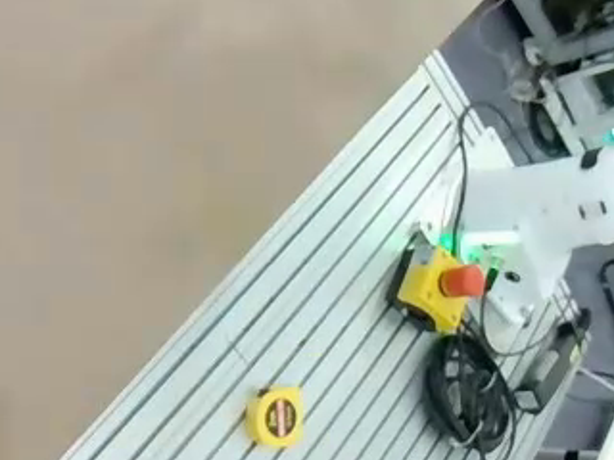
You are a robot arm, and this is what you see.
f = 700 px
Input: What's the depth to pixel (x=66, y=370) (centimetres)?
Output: 43
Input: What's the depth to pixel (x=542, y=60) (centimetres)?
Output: 265
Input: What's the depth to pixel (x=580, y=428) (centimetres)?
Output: 156
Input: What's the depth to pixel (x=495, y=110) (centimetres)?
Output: 238
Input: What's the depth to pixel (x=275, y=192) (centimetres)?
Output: 57
